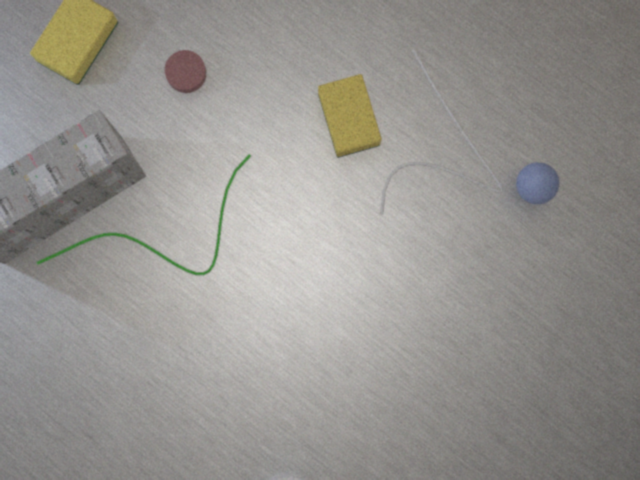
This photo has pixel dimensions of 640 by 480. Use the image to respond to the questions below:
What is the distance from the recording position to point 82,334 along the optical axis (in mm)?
1283

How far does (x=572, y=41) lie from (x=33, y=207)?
76.0 centimetres

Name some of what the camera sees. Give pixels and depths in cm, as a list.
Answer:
- sponge (349,115): 128.9 cm
- ball (537,183): 125.8 cm

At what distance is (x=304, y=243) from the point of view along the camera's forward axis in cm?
130.1

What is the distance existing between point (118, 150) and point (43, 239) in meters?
0.206

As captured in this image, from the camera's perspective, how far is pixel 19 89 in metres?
1.327

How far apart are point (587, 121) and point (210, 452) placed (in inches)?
26.80

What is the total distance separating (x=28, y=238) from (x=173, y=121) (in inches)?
9.85

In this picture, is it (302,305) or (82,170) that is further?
(302,305)

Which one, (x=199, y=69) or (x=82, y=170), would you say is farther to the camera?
(x=199, y=69)

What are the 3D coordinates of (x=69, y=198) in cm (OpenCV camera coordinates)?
(-31.2, -5.2, 119.9)

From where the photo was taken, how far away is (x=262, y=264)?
4.255 ft

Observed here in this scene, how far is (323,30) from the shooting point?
1341 millimetres

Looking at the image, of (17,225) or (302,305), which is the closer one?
(17,225)

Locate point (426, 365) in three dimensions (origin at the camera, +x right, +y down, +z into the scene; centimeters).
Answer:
(14.2, 16.7, 128.1)

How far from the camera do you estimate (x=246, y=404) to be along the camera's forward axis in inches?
50.09

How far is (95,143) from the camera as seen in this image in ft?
3.853

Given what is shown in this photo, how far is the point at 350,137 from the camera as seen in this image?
4.217ft
